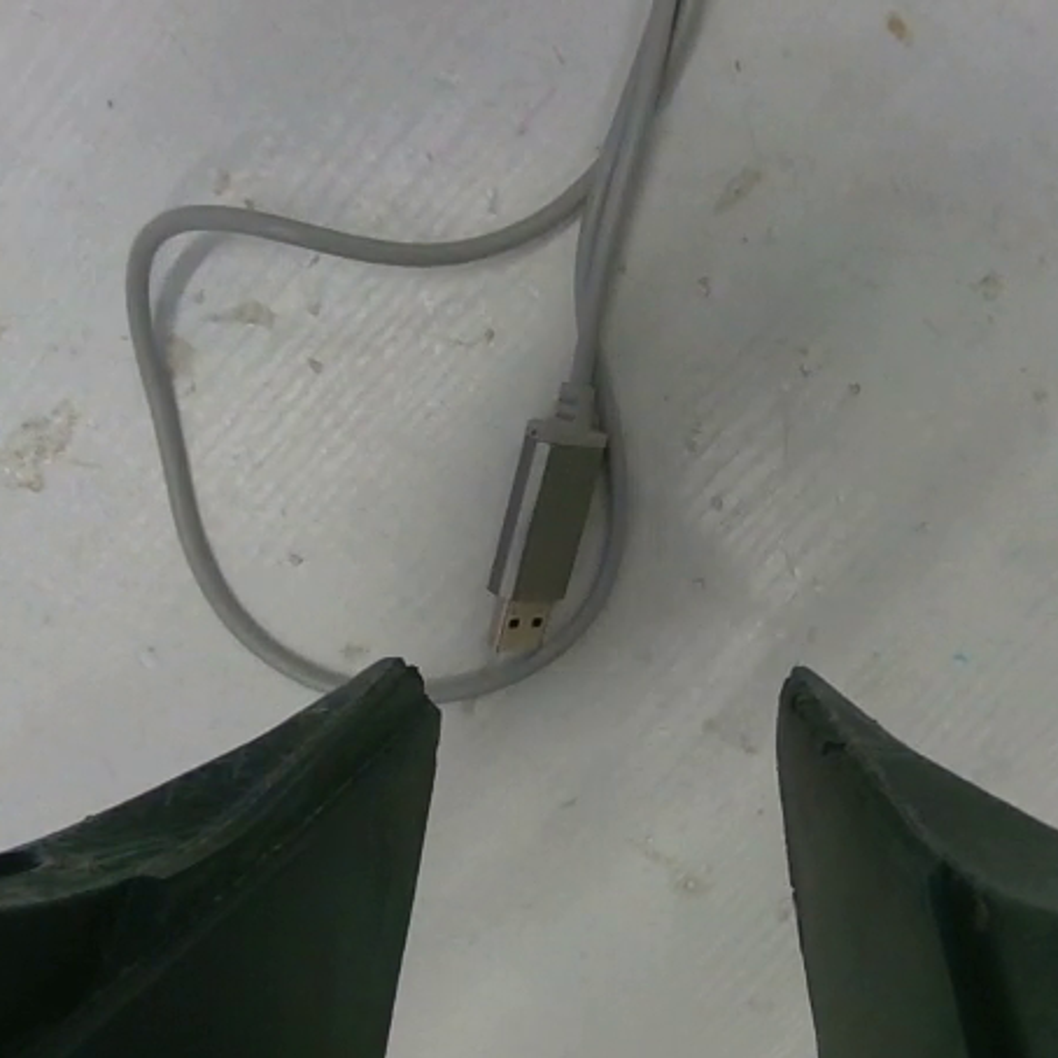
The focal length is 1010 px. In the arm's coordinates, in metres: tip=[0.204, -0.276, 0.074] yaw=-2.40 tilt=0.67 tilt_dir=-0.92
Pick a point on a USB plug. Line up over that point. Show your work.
USB plug: pixel (546, 518)
Going straight down, the gripper lands at: (589, 583)
Gap right in the picture ≈ -0.008 m
Gap up in the picture ≈ 0.016 m
Picture right, in the arm's axes = (cos(yaw), sin(yaw)) = (cos(-2.40), sin(-2.40)) = (-0.737, -0.675)
Picture up, in the arm's axes = (-sin(yaw), cos(yaw)) = (0.675, -0.737)
Move = gap right × picture right + gap up × picture up = -0.008 × (-0.737, -0.675) + 0.016 × (0.675, -0.737) = (0.017, -0.006) m
New position = tip + move = (0.204, -0.276) + (0.017, -0.006) = (0.221, -0.282) m
Length of the move = √(0.017² + (-0.006)²) = 0.018 m
Lined up before the move (within 0.02 m)? 0.018 < 0.02, so yes
